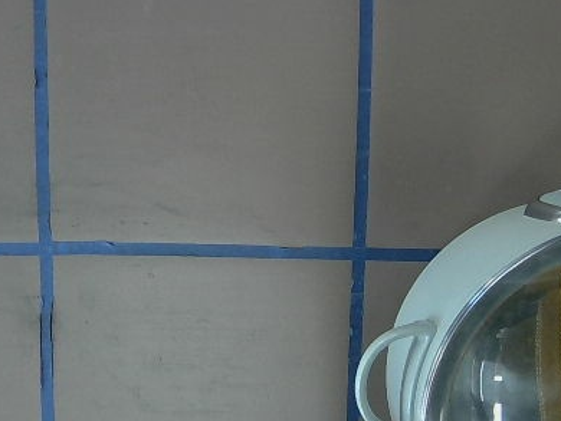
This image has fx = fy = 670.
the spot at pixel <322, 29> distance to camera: 492 millimeters
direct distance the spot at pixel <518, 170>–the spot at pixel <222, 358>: 263 millimeters
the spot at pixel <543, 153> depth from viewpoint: 494 millimeters
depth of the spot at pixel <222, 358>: 508 millimeters
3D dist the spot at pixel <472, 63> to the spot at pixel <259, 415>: 309 millimeters
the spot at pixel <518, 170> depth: 495 millimeters
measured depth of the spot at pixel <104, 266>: 505 millimeters
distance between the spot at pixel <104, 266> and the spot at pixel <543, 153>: 338 millimeters
